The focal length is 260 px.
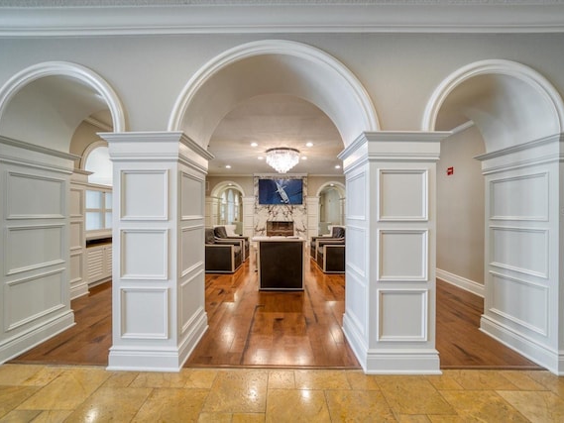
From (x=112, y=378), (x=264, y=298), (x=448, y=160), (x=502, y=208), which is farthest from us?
(x=448, y=160)

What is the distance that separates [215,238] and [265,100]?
13.1 feet

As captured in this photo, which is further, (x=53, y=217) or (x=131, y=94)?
(x=53, y=217)

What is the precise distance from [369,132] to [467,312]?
2990 millimetres

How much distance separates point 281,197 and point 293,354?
774 cm

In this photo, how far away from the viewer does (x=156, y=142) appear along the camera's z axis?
223 centimetres

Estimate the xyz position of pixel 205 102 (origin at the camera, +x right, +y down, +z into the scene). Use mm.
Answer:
(-734, -1048, 2500)

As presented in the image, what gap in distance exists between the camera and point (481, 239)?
4195 millimetres

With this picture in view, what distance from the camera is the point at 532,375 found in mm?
2163

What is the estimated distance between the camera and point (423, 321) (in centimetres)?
222

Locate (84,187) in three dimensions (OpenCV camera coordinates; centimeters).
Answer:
(-325, -39, 428)

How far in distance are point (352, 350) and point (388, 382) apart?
47cm

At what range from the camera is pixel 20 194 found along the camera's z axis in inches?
98.4

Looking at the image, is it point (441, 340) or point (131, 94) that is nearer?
point (131, 94)

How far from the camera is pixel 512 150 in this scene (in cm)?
255

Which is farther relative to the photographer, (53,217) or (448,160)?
(448,160)

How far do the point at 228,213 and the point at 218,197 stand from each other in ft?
8.37

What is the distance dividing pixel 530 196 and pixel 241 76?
2.93 metres

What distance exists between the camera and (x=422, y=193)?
2.22 m

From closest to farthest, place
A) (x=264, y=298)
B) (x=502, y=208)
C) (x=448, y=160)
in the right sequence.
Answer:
(x=502, y=208)
(x=264, y=298)
(x=448, y=160)

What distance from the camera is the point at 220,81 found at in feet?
7.88

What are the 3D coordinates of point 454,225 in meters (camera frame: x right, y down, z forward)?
(3.17, 0.26, 4.80)

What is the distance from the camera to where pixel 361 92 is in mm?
2228
